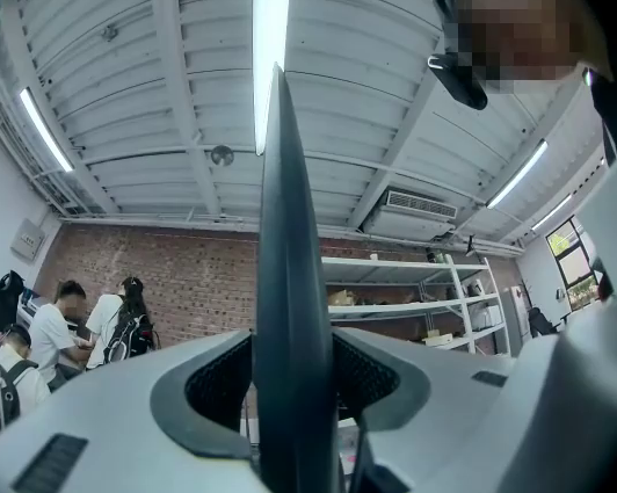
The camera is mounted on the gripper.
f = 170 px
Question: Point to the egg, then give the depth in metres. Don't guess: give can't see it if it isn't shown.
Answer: can't see it

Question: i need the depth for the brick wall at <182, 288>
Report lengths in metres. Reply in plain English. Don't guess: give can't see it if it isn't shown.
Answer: The brick wall at <182, 288> sits about 1.71 m away.

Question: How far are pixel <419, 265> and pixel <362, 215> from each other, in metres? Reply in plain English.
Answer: Around 0.97 m, point to point.

